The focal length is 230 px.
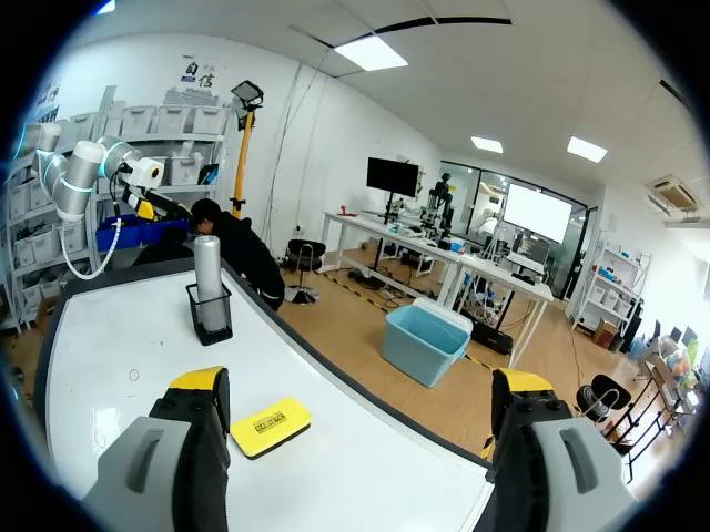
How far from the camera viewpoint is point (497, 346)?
1.81 metres

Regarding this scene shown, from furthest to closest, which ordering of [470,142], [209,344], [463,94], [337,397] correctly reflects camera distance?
[470,142]
[463,94]
[209,344]
[337,397]

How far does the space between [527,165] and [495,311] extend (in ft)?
12.02

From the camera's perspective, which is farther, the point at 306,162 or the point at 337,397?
the point at 306,162

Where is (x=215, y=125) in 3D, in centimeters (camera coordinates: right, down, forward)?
(-117.5, -117.9, 134.8)

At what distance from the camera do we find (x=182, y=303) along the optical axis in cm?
45.0

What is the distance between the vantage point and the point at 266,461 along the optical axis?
201mm

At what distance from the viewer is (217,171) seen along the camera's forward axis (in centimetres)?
158.1

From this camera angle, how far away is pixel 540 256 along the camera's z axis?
158.1 centimetres

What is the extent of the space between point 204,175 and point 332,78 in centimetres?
227.9

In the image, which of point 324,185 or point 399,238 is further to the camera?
point 324,185

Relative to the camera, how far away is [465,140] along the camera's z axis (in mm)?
3893

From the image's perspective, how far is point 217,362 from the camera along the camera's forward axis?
33.2cm

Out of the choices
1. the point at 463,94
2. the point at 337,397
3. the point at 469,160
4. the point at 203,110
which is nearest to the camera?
the point at 337,397

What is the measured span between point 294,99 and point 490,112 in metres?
2.68

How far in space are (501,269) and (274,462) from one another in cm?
195.2

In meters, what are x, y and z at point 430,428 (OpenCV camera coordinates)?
(0.388, 0.871, 1.042)

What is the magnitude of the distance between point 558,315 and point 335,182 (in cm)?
427.8

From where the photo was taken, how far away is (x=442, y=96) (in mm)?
2477

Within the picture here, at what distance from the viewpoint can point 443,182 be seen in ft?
11.71

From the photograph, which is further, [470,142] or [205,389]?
[470,142]

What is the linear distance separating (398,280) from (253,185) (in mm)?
2171

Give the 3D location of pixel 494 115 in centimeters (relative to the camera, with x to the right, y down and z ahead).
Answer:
(195.5, -228.2, 244.9)
